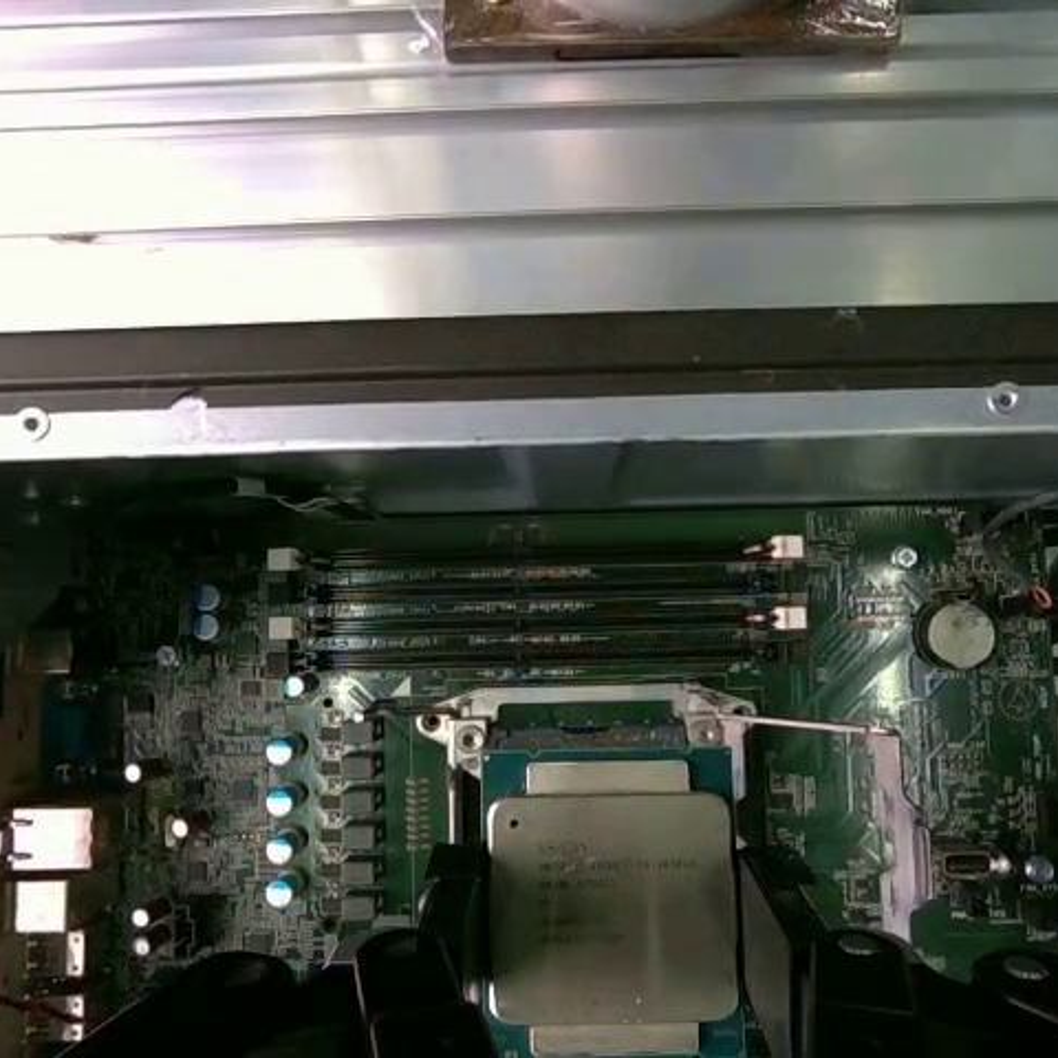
Input: how far away is the coin battery from the camera in this shot
Use mm.
Output: The camera is separated from the coin battery by 259 millimetres.
Input: Measure the width of the coin battery from the image. Use mm.
Output: Width-wise, the coin battery comes in at 23 millimetres.
Input: How far is the cpu from where the picture was taken, in mm?
Output: In this image, the depth of the cpu is roughly 151 millimetres.
Input: distance between the coin battery located at (955, 638) and the cpu located at (609, 904), in mm?
Output: The coin battery and the cpu are 158 millimetres apart.
